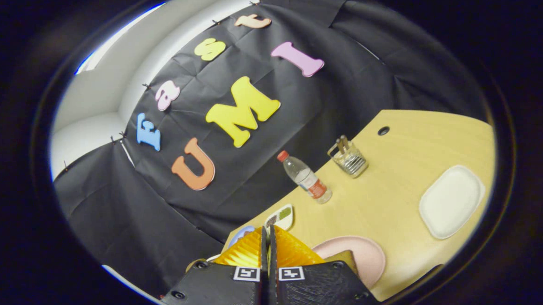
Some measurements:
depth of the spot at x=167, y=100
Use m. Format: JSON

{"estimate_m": 0.793}

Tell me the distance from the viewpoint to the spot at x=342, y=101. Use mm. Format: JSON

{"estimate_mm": 727}

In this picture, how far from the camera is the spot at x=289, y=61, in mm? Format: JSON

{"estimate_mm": 695}

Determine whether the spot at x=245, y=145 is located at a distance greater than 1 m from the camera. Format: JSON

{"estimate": false}

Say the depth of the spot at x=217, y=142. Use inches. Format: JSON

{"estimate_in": 33.0}

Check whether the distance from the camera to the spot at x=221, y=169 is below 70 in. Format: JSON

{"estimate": true}

